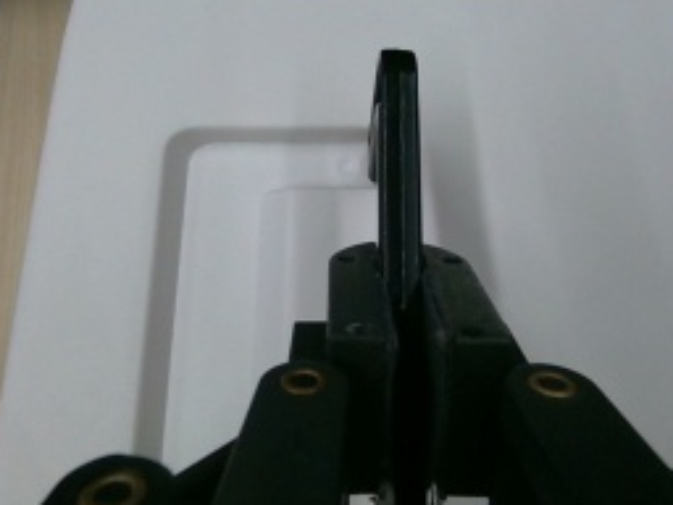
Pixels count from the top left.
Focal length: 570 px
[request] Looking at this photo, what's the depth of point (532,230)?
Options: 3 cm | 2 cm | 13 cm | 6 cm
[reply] 13 cm
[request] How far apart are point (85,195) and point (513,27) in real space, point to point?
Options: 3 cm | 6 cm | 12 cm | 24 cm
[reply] 12 cm
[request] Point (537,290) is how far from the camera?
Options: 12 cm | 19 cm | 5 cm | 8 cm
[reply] 12 cm
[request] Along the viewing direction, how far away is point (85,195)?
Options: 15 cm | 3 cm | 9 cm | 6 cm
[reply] 15 cm
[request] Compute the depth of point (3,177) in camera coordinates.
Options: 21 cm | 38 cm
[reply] 38 cm
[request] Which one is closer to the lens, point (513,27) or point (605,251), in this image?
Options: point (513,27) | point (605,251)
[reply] point (605,251)
